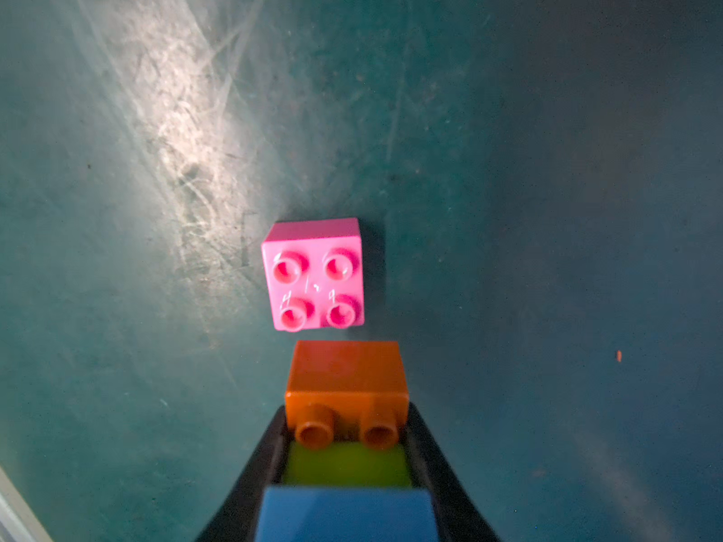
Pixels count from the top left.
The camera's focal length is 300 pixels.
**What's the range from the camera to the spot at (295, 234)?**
It's about 99 mm away.

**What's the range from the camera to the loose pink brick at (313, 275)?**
It's about 98 mm away.

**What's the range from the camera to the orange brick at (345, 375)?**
It's about 82 mm away.

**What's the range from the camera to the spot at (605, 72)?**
It's about 102 mm away.

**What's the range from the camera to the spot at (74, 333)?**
It's about 120 mm away.

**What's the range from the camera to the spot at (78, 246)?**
It's about 106 mm away.

